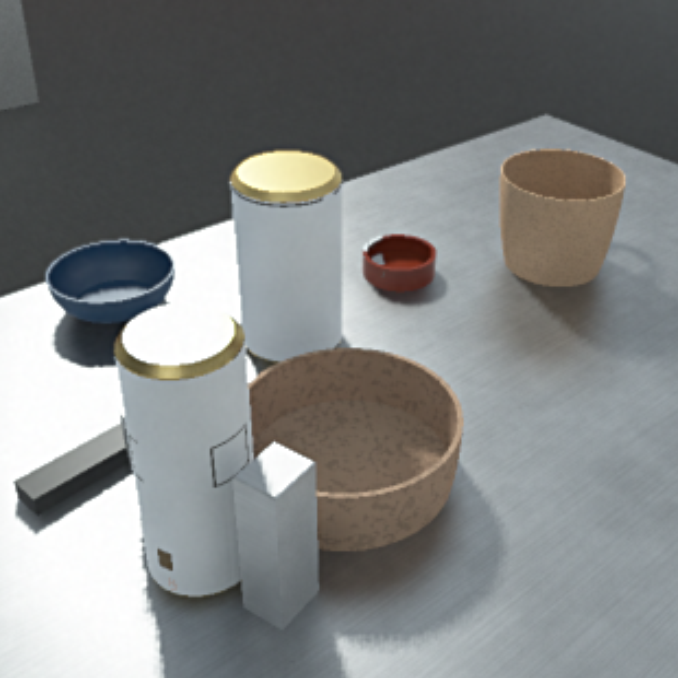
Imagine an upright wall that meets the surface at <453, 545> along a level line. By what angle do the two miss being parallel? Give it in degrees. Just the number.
90
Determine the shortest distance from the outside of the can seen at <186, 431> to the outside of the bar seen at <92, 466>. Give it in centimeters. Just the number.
5.9
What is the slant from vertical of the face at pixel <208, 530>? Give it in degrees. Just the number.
0
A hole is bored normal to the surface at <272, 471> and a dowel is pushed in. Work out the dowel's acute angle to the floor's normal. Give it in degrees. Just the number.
0
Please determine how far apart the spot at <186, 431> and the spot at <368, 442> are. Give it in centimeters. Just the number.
16.2
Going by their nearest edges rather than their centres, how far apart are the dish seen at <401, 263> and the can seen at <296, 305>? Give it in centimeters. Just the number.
5.4
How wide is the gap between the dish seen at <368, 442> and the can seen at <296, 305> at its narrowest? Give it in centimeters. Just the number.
3.9
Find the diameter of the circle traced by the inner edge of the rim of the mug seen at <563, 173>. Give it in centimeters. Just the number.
8.9
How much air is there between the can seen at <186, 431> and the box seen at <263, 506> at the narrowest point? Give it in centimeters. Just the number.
0.9
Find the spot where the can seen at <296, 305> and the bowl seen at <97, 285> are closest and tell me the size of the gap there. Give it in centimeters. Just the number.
5.5
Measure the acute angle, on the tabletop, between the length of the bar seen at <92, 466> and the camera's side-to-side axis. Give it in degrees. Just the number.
45
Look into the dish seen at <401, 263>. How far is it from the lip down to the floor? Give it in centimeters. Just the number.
1.4
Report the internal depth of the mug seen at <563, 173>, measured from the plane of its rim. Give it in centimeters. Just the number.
6.9
